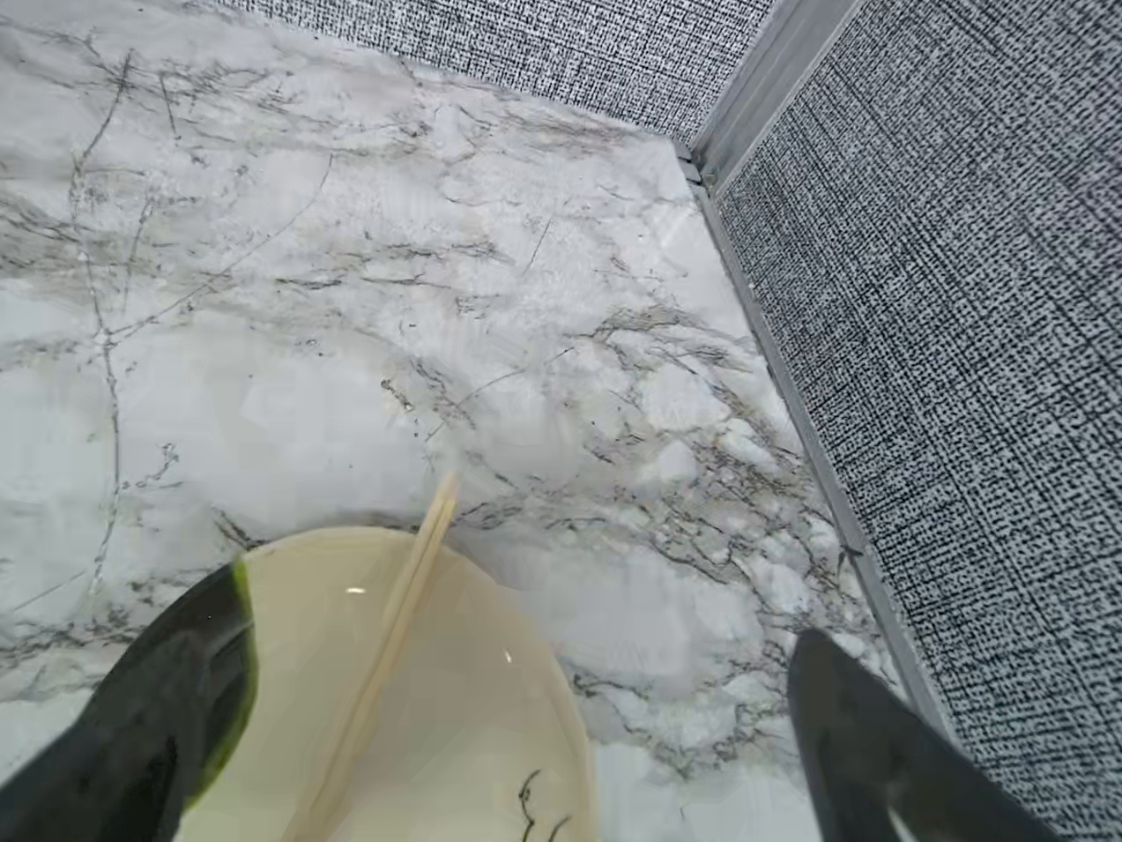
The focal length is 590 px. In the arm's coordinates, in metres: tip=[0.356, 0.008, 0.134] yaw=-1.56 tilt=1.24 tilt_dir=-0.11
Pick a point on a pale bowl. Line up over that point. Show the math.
Pale bowl: pixel (483, 701)
Spot straight below the gripper: (375, 793)
Error right in the picture ≈ 0.032 m
Error up in the picture ≈ 0.024 m
Picture right, in the arm's axes = (cos(yaw), sin(yaw)) = (cos(-1.56), sin(-1.56)) = (0.011, -1.000)
Picture up, in the arm's axes = (-sin(yaw), cos(yaw)) = (1.000, 0.011)
Move = error right · picture right + error up · picture up = 0.032 · (0.011, -1.000) + 0.024 · (1.000, 0.011) = (0.024, -0.032) m
Goal = tip + move = (0.356, 0.008) + (0.024, -0.032) = (0.380, -0.024) m
Length of the move = √(0.024² + (-0.032)²) = 0.040 m
Already lined up (within 0.02 m)? 0.040 ≥ 0.02, so no
